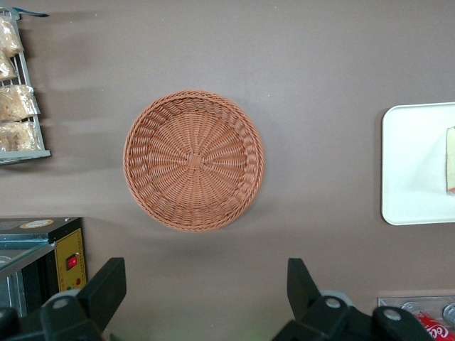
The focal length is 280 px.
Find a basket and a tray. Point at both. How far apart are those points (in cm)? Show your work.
Basket: at (194, 160), depth ≈ 61.2 cm
Tray: at (416, 163), depth ≈ 60.5 cm
Difference across the image ≈ 49.0 cm
Depth difference = 61.2 - 60.5 = 0.7 cm
Straight-line distance = √(difference across the image² + depth difference²) = √(49.0² + 0.7²) = 49.0 cm
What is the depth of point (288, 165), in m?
0.62
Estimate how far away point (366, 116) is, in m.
0.60
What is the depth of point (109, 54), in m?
0.60
